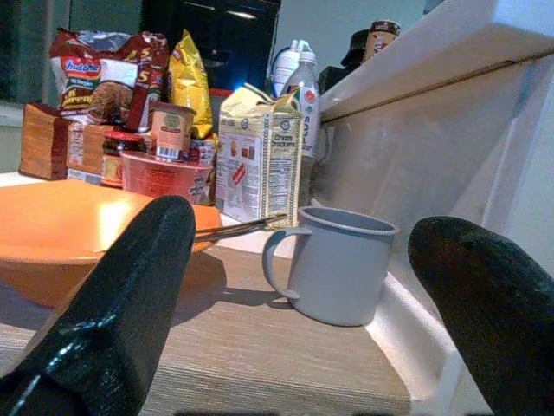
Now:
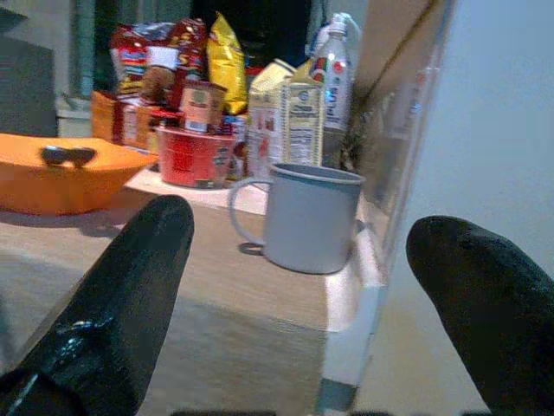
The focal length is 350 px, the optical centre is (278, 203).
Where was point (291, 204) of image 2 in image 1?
[336, 258]
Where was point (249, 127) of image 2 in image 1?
[218, 153]
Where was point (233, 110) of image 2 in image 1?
[200, 134]
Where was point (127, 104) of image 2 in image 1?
[73, 122]
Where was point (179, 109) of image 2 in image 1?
[138, 130]
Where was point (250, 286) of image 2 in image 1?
[309, 353]
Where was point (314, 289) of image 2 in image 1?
[369, 347]
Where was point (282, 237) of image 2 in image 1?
[324, 292]
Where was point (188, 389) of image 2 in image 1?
out of view
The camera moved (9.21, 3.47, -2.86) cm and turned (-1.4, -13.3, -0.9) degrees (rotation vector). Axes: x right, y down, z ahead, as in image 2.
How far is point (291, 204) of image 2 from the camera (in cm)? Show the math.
Same point in image 1: (336, 258)
Lens distortion: small
Without the rotation = (336, 258) rotated by (1.4, 13.3, 0.9) degrees = (423, 254)
Shift in x = 423 - 291 = 132 px
Pixels from centre = 423 - 278 = 145 px
Depth = (focal length * move right - pixels from centre * move ahead) / shift = (350 * 9.21 - 145 * (-2.86)) / 132 = (3223.5 - (-414.7)) / 132 = 3638.2 / 132 = 27.6 cm
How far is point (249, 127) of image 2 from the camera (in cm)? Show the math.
Same point in image 1: (218, 153)
Lens distortion: small
Without the rotation = (218, 153) rotated by (1.4, 13.3, 0.9) degrees = (301, 145)
Shift in x = 301 - 249 = 52 px
Pixels from centre = 301 - 278 = 23 px
Depth = (focal length * move right - pixels from centre * move ahead) / shift = (350 * 9.21 - 23 * (-2.86)) / 52 = (3223.5 - (-65.78)) / 52 = 3289.28 / 52 = 63.3 cm
